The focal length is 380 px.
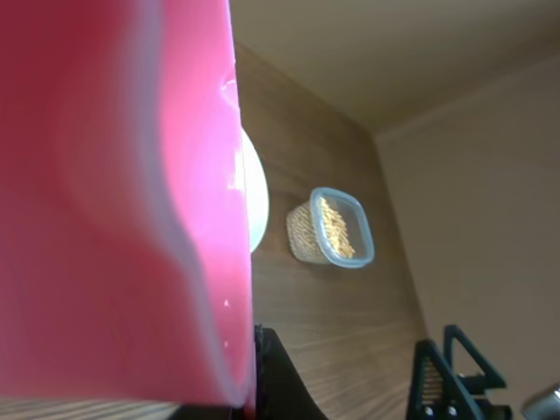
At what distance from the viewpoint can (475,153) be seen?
3.080 feet

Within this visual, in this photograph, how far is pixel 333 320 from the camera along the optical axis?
611mm

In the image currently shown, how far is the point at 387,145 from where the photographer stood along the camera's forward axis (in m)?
1.073

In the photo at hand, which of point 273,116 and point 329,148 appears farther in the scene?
point 329,148

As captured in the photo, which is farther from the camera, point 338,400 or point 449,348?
point 338,400

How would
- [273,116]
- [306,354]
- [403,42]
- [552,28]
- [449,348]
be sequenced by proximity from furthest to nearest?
[552,28]
[403,42]
[273,116]
[306,354]
[449,348]

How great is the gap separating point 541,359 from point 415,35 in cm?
70.8

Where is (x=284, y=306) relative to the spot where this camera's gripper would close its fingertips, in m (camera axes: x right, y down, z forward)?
(0.012, 0.098, 0.427)

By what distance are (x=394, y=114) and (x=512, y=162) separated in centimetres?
29.5

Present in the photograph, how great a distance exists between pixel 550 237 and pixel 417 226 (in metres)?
0.274

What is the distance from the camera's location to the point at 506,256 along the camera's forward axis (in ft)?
2.861

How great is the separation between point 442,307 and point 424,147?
0.407 meters

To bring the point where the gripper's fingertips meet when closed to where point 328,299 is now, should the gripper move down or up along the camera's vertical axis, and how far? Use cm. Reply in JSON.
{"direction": "down", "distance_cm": 11.1}

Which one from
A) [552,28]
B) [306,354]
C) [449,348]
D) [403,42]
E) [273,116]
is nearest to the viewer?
[449,348]

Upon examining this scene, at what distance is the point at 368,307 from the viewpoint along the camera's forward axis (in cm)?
72.3

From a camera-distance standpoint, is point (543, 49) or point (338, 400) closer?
point (338, 400)

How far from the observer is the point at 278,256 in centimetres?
54.8

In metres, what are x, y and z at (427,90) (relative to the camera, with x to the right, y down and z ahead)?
(0.351, -0.286, 0.926)

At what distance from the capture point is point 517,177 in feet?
2.888

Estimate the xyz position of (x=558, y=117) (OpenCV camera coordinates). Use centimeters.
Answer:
(60.0, -20.1, 85.2)

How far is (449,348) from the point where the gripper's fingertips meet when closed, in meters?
0.433

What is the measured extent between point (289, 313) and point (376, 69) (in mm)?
555

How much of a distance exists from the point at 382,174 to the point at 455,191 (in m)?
0.187

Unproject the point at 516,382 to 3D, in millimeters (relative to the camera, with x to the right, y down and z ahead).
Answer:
(499, 365, 827)

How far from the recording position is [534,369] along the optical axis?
81.8 centimetres

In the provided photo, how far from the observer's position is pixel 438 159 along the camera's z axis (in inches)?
38.88
